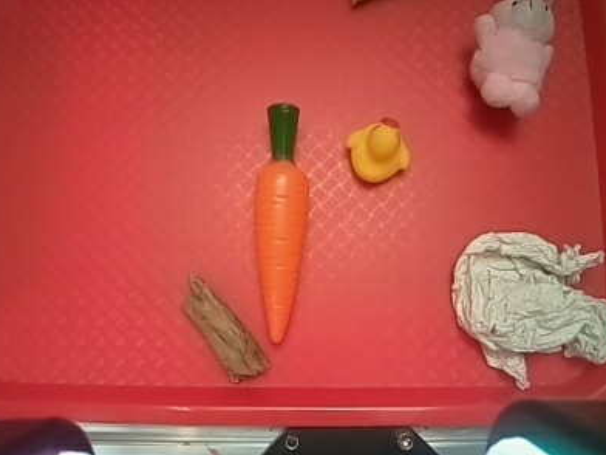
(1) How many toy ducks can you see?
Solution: One.
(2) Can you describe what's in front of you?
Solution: A red tray holds a toy carrot, a yellow rubber duck, a pale pink soft toy, a piece of brown wood and some crumpled white paper, with part of another object at the top edge.
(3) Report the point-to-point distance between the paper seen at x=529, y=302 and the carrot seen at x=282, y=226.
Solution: 135 mm
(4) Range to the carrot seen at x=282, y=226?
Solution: 277 mm
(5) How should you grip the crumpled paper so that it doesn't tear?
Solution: Gently, with a light squeeze.
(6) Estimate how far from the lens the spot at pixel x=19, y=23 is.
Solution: 318 mm
